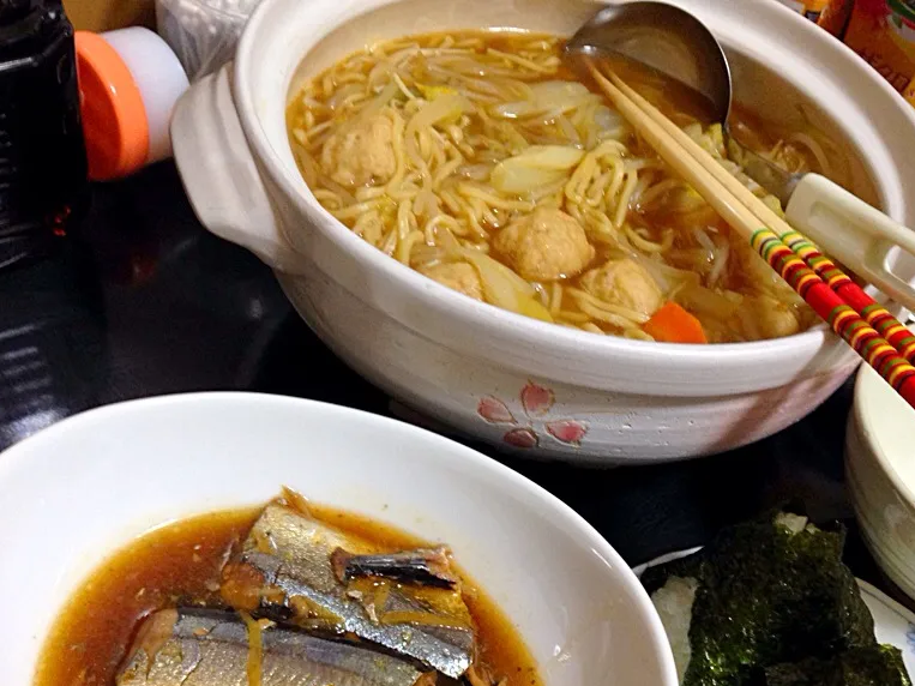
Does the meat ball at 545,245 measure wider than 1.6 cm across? yes
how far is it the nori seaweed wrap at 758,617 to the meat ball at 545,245 approximately 13.6 cm
